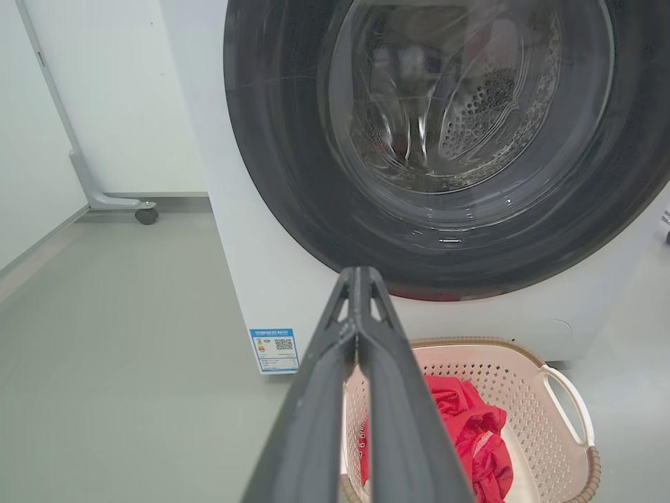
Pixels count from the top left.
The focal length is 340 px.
Operator: Between the point at [211, 266] and the point at [611, 424], which is further from where the shot was taken?
Robot: the point at [211, 266]
Operator: Identify the one closer to the camera: the point at [247, 302] or the point at [585, 38].
Robot: the point at [585, 38]
Operator: What's the distance to the point at [359, 69] from the camera position?
Robot: 34.7 centimeters
Operator: Estimate how far from the lens the point at [194, 317] is.
Robot: 79.0 centimeters
Operator: how far apart the point at [130, 242] and the point at [585, 38]
Robot: 115.7 centimeters
Operator: Could you estimate how far the point at [130, 242] is from the camera?
Robot: 106.0 centimeters
Operator: How much is the distance from the point at [247, 302] to the point at [211, 266]?
Robot: 47.6 centimeters
